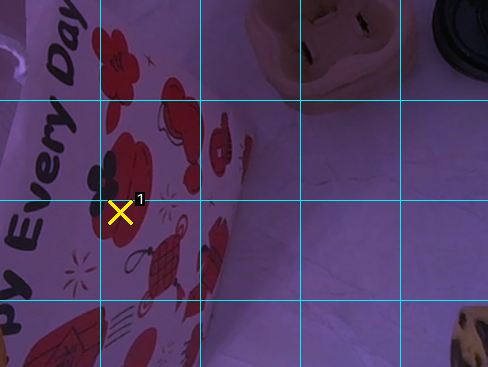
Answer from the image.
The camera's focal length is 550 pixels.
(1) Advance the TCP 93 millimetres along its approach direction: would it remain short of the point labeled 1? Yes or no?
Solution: yes
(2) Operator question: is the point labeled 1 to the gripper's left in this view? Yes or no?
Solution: yes
